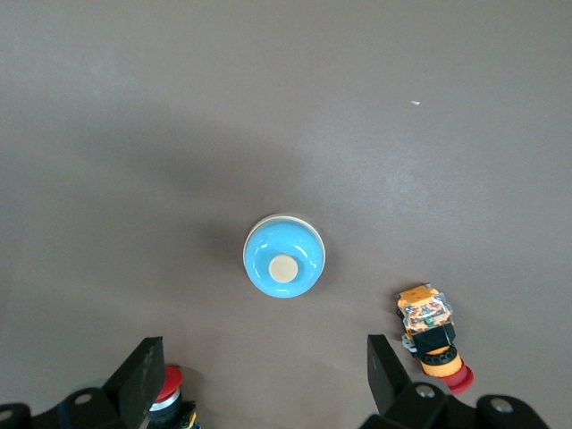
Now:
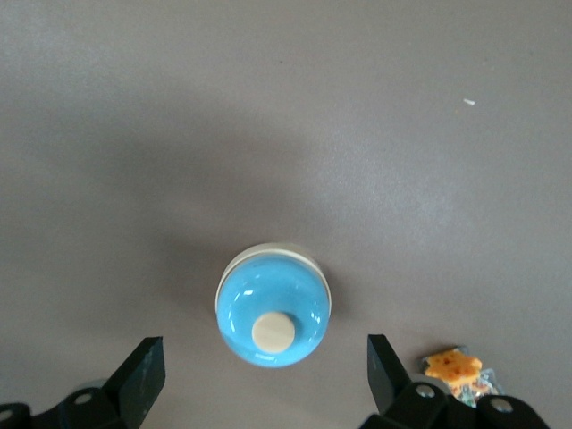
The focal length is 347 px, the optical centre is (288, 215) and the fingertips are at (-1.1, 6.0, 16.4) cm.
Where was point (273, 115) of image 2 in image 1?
[276, 123]
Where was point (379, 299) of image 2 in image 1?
[361, 250]
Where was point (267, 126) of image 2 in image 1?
[272, 131]
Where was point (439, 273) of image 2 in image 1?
[404, 228]
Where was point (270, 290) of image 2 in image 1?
[279, 242]
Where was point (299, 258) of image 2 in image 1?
[300, 221]
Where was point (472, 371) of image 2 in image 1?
[429, 295]
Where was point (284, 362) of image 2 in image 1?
[293, 293]
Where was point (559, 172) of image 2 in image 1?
[486, 149]
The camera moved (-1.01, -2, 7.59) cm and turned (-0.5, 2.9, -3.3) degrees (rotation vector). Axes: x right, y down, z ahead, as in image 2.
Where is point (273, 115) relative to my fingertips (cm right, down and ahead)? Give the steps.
In image 1: (276, 123)
Lens distortion: small
With the camera's turn undone = (276, 123) rotated by (0.5, -2.9, 3.3) degrees = (264, 118)
Disparity in x = 264 - 273 = -9 px, too small to triangulate
Depth ~ 18.3 cm
Right of the camera = (x - centre x) * depth / focal length = (273 - 288) * 18.3 / 347 = -0.8 cm
Down from the camera = (y - centre y) * depth / focal length = (115 - 215) * 18.3 / 347 = -5.3 cm
From the fingertips = (right, down, depth) - fingertips = (-0.8, -5.3, 18.3) - (-1.1, 6.0, 16.4) = (0.3, -11.3, 1.9) cm
Between the fingers? no
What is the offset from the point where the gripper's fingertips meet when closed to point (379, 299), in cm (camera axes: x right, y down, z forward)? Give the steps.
In image 1: (361, 250)
Lens distortion: small
With the camera's turn undone = (361, 250) rotated by (0.5, -2.9, 3.3) degrees = (341, 250)
Disparity in y = 250 - 299 = -49 px
Pixels from centre = 250 - 215 = 35 px
Depth = (focal length * move down - pixels from centre * move ahead) / disparity = (347 * (-2) - 35 * 7.59) / (-49) = (-694 - 265.65) / (-49) = -959.65 / (-49) = 19.6 cm
Right of the camera = (x - centre x) * depth / focal length = (379 - 288) * 19.6 / 347 = 5.1 cm
Down from the camera = (y - centre y) * depth / focal length = (299 - 215) * 19.6 / 347 = 4.7 cm
From the fingertips = (right, down, depth) - fingertips = (5.1, 4.7, 19.6) - (-1.1, 6.0, 16.4) = (6.2, -1.3, 3.2) cm
Between the fingers? no
